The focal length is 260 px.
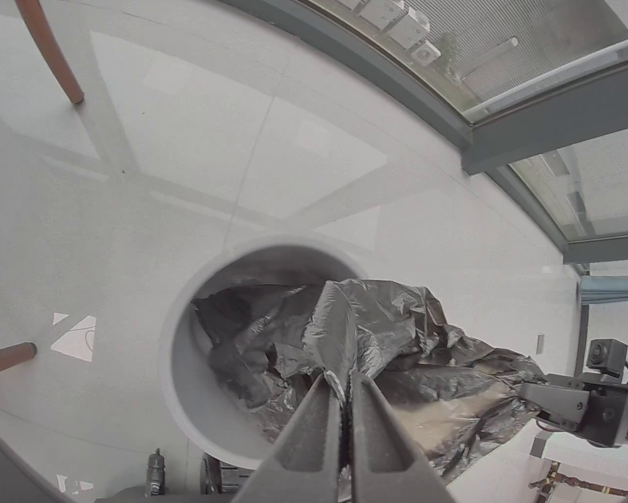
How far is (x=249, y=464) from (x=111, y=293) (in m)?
0.324

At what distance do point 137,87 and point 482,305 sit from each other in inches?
43.95

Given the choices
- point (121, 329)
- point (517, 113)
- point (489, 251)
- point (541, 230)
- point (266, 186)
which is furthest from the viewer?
point (541, 230)

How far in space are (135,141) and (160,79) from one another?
136 millimetres

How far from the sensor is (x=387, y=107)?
627 mm

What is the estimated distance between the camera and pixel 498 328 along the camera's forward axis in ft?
2.717

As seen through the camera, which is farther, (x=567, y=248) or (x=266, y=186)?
(x=567, y=248)

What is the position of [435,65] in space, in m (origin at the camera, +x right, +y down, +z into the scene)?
(0.338, -0.527, 0.568)

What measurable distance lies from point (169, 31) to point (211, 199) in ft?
1.282

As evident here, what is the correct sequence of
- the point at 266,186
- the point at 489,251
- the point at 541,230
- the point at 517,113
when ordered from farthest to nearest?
1. the point at 541,230
2. the point at 489,251
3. the point at 517,113
4. the point at 266,186

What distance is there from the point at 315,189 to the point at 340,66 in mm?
359

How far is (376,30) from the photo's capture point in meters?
0.513

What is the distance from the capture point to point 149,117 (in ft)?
1.241

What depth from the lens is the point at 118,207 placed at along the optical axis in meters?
0.354

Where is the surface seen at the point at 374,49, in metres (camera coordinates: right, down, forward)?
(0.153, -0.542, 0.554)

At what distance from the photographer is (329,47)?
526mm

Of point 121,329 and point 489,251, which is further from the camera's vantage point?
point 489,251

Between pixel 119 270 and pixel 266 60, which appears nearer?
pixel 119 270

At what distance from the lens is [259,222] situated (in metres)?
0.460

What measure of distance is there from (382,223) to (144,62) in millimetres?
618

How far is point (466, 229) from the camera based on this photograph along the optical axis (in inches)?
29.50

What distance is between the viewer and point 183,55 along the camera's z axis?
40.2 cm

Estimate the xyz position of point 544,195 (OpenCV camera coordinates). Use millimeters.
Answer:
(1159, -275, 970)
